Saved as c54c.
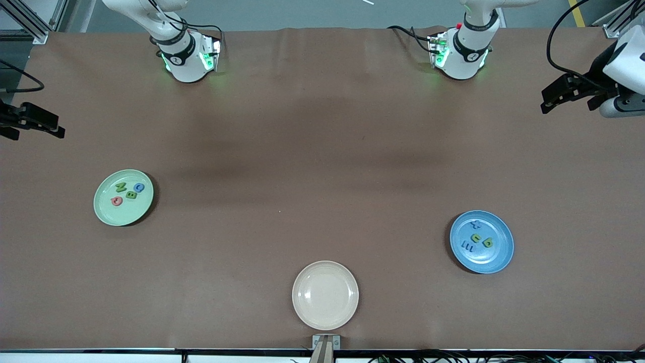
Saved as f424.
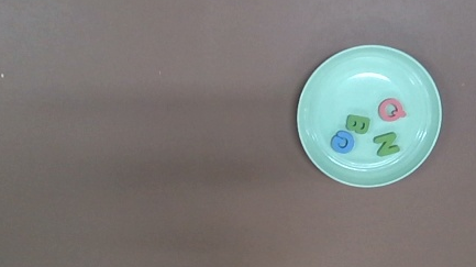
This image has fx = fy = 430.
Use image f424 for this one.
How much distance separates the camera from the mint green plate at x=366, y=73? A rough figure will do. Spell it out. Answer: Fifty-nine centimetres
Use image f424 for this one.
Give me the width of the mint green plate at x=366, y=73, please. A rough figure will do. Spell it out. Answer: Twenty centimetres
